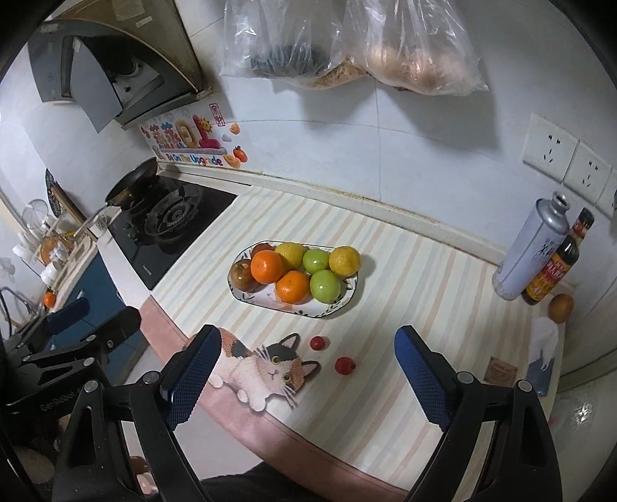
**With an aperture of 9 cm, is the gripper wide enough for the orange at (292,288)?**
yes

**For the orange at (292,288) to reach the location of the patterned oval plate at (264,297), what distances along the camera's left/right, up/down and forward/back are needed? I need it in cm.**
6.0 cm left, then 2.4 cm down, then 5.3 cm forward

**Toward the patterned oval plate at (264,297), how far does the brown apple at (241,276) need to go in each camera direction: left/right, up/down, forward/back? I need it in cm.**
4.3 cm right, then 4.4 cm down, then 2.4 cm forward

